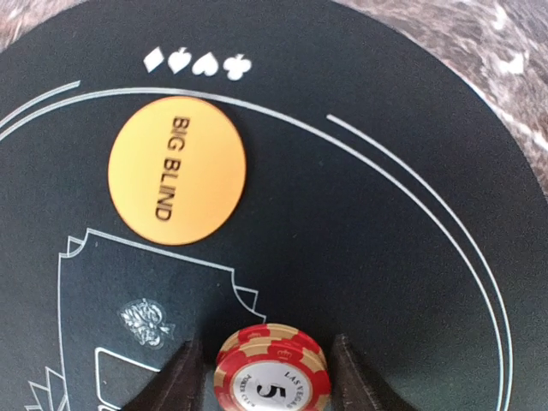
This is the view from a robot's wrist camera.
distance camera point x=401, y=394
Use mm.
I'd say 95 mm.
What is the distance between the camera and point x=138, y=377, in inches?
Looks like 4 in.
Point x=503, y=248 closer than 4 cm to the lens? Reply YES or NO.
NO
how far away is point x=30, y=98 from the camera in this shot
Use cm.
Estimated at 10 cm.
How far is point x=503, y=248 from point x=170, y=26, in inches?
Just about 6 in.
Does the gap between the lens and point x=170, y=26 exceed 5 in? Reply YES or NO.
NO
